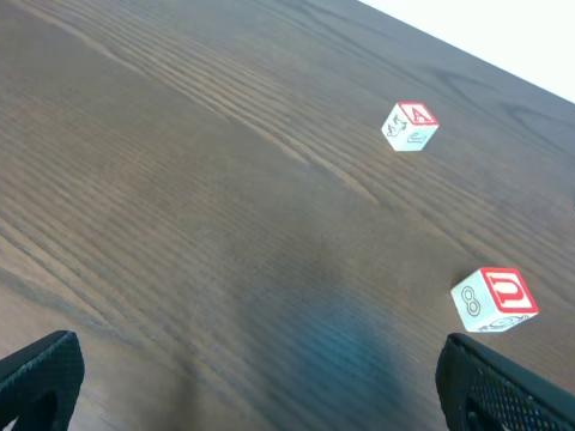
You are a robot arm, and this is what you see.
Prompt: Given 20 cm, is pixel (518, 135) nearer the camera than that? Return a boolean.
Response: false

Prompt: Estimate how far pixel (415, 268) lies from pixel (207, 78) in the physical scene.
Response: 23.2 cm

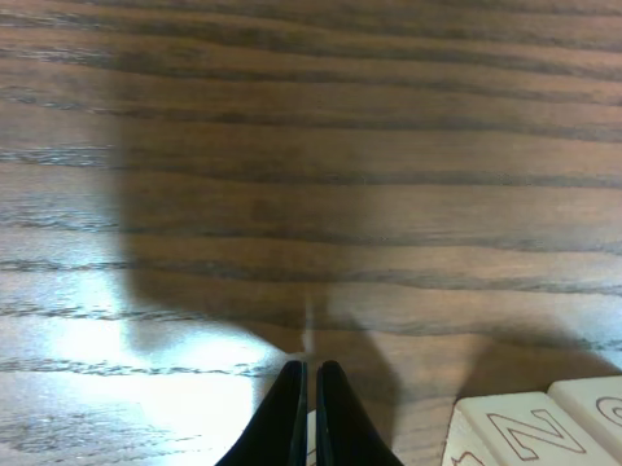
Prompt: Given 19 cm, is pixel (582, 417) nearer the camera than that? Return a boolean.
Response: true

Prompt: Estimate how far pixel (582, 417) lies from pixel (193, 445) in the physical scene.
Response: 10.4 cm

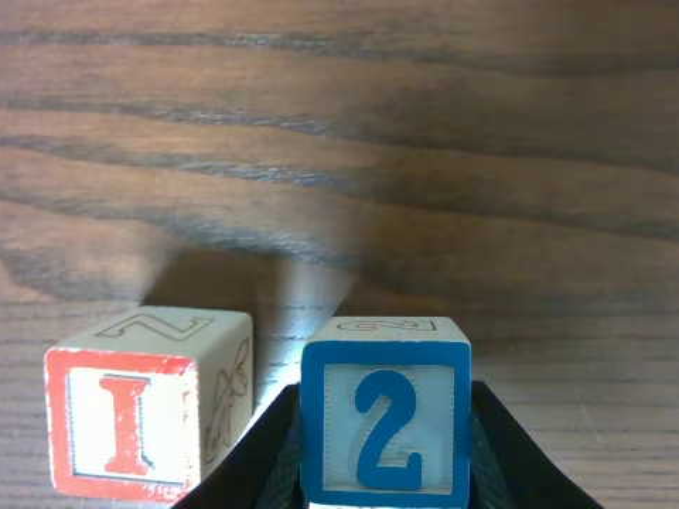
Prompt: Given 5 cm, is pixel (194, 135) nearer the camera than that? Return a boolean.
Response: false

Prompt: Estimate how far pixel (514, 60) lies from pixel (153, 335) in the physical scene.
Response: 9.6 cm

